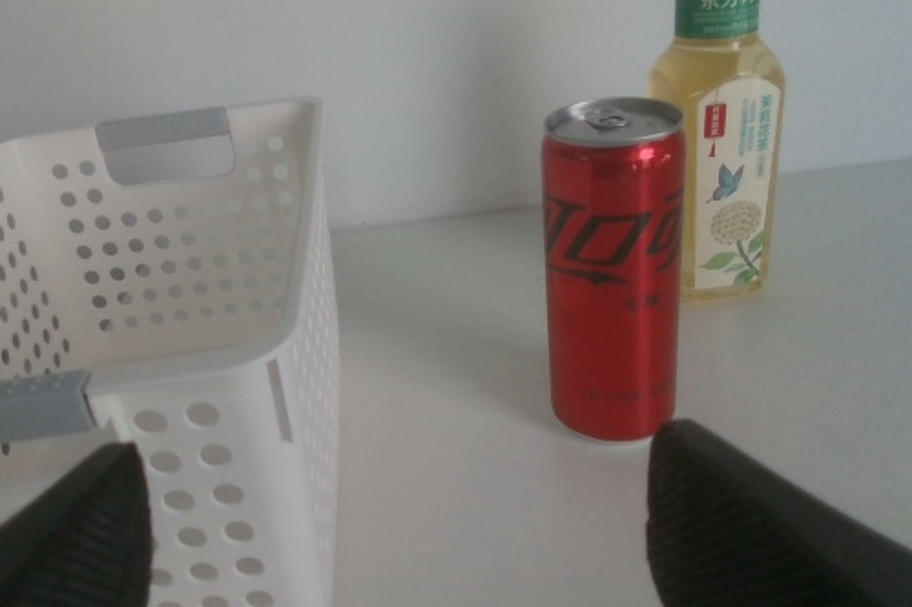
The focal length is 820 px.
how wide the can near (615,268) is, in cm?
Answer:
I'd say 5.2cm.
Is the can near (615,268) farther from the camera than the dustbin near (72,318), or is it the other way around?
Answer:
Farther: the dustbin
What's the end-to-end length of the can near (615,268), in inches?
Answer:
About 5.9in, I think.
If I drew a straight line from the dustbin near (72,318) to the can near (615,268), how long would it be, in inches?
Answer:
Close to 12.8in.
